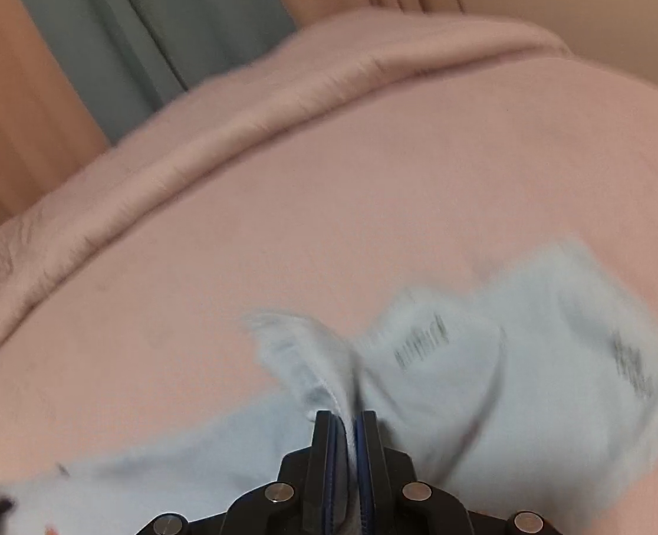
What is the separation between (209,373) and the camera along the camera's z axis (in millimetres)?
273

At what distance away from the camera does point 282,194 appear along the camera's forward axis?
44.0 centimetres

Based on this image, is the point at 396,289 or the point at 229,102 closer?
the point at 396,289

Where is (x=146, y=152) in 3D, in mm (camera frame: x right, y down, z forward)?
(-446, -299, 792)

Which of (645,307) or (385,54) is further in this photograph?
(385,54)

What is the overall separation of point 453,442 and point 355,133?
431 millimetres

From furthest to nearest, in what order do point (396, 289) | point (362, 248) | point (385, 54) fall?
point (385, 54), point (362, 248), point (396, 289)

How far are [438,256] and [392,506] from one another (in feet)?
0.713

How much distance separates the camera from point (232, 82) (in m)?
0.955

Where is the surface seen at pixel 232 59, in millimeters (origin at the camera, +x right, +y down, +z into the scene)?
(-355, -776, 1154)

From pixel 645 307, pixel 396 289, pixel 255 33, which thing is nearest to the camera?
pixel 645 307

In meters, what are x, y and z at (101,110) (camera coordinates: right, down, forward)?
(-0.859, -0.638, 1.102)

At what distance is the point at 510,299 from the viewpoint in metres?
0.211

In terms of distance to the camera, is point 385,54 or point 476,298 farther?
point 385,54

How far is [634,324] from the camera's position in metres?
0.159

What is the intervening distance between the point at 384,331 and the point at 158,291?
0.301 m

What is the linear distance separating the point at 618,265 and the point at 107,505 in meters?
0.387

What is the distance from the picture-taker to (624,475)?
111mm

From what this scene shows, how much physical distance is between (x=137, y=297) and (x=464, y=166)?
1.348 feet

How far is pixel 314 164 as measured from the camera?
0.465 metres

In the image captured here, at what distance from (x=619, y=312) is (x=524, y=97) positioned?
37.2 cm

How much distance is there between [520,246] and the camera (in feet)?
0.791

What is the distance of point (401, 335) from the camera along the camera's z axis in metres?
0.223
